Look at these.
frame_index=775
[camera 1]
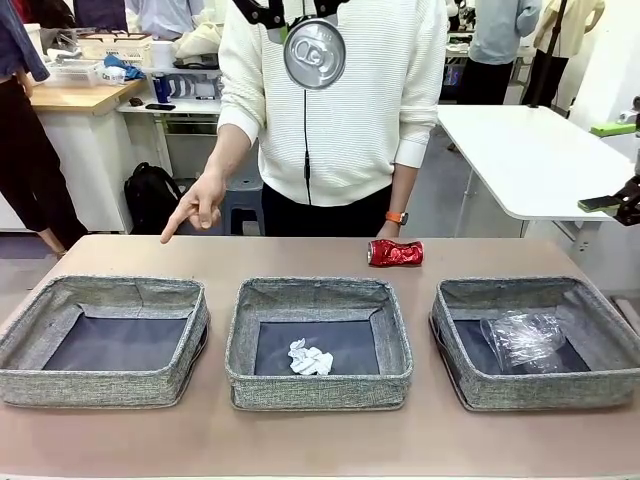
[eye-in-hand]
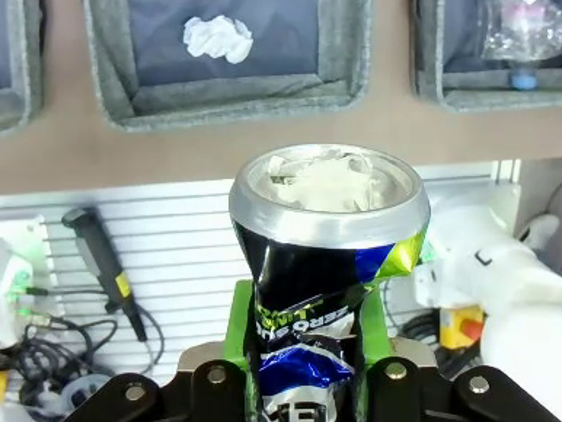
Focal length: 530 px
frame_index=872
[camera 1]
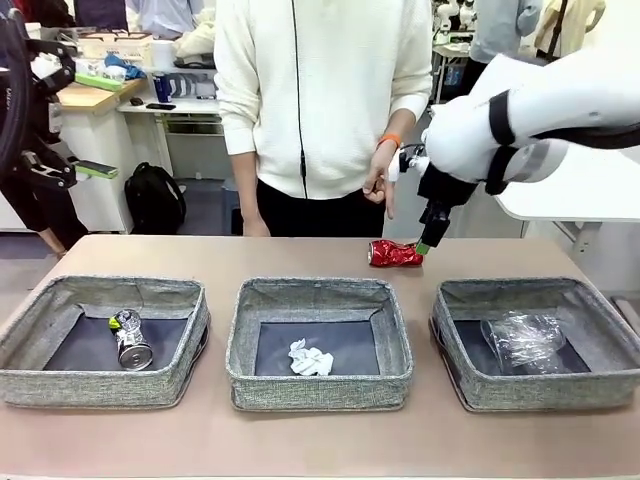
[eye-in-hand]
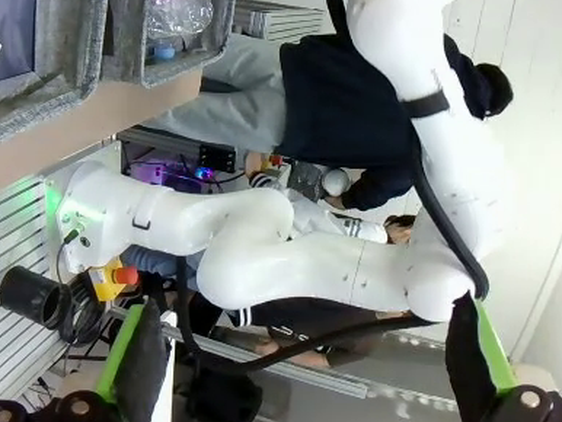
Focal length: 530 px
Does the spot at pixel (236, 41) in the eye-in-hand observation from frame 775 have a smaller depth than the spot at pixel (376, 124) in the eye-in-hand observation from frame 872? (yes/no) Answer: Yes
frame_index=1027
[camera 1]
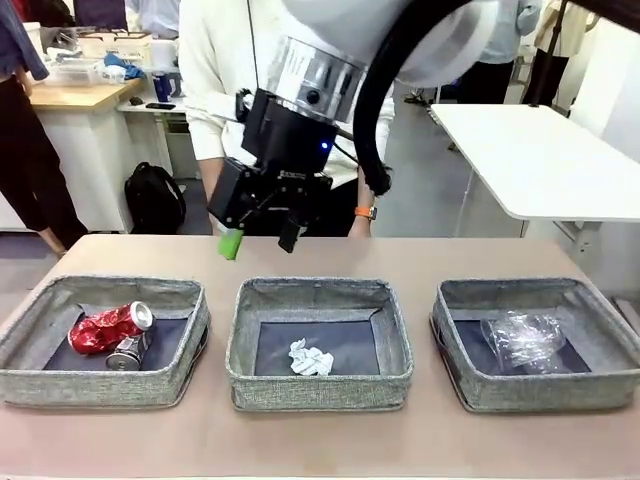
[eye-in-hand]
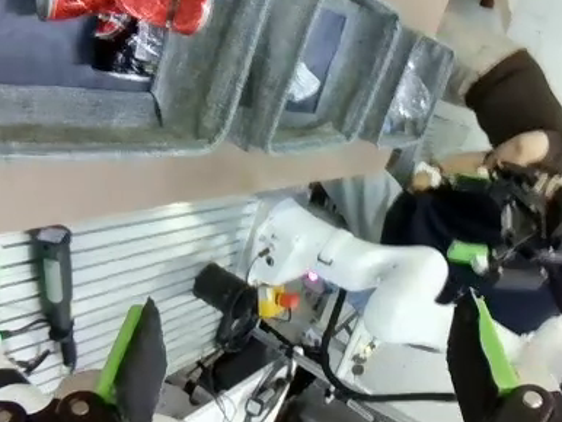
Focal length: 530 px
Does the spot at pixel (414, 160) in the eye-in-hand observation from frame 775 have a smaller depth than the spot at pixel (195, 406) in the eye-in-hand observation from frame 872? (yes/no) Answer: Yes
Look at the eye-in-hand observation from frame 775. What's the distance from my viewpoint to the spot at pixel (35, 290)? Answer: 78.5 cm
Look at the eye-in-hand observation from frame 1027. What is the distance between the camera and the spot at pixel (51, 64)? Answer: 38.6 cm
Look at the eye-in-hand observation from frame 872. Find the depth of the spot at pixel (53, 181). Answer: 86.0 cm
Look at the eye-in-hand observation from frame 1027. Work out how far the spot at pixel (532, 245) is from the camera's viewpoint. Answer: 50.4 cm
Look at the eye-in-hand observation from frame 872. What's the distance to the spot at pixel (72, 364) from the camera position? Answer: 107.8 cm
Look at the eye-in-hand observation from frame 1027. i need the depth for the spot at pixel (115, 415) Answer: 9.9 cm
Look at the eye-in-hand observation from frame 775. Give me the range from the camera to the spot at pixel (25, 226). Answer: 76.7 cm
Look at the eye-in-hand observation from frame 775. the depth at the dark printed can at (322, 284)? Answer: 12.2 cm
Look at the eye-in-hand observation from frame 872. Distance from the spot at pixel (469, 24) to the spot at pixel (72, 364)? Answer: 309.2 cm
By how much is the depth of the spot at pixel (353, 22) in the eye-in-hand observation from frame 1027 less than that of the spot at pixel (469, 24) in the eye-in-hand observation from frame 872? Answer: 238.3 cm
